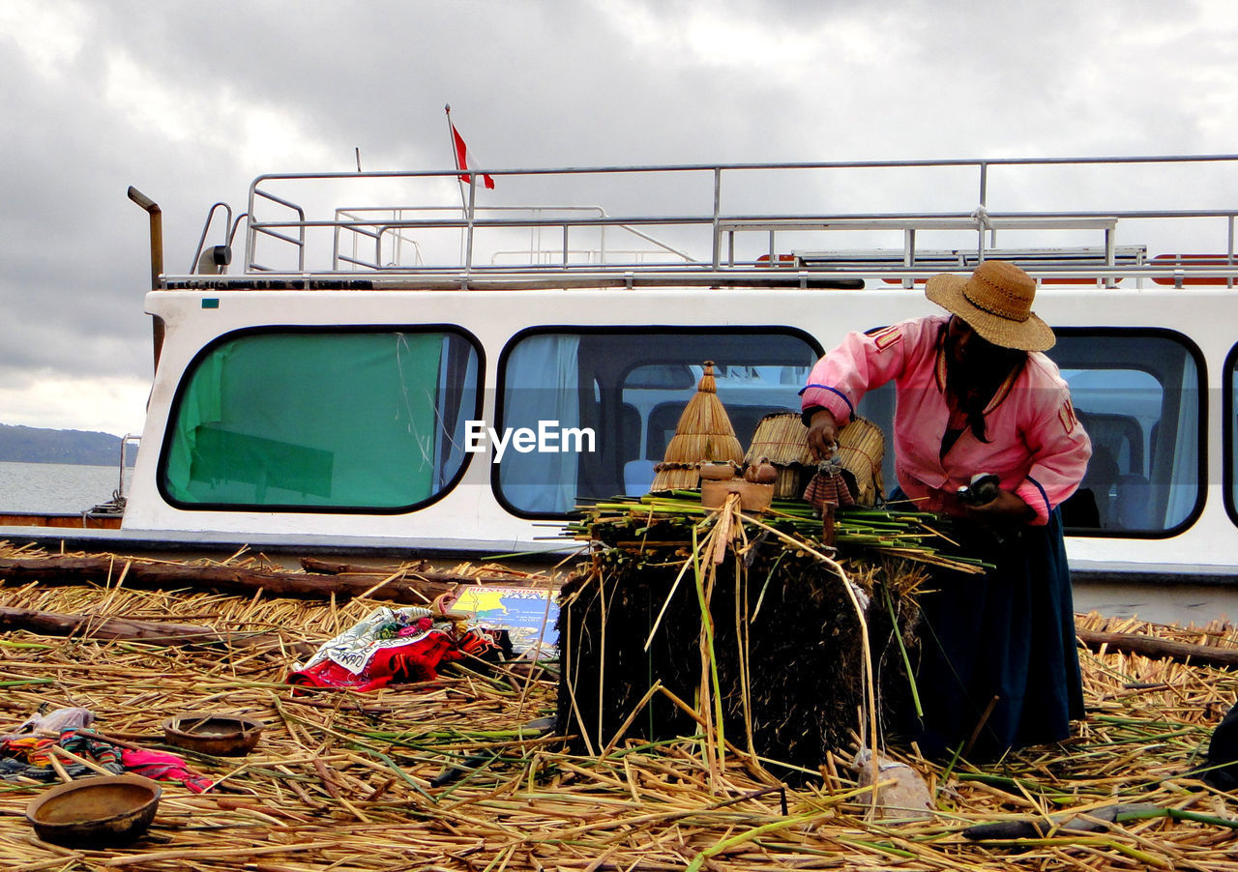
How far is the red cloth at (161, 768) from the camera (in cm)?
282.4
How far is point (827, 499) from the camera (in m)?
2.971
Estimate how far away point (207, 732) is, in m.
3.152
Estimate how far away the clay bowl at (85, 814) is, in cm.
232.2
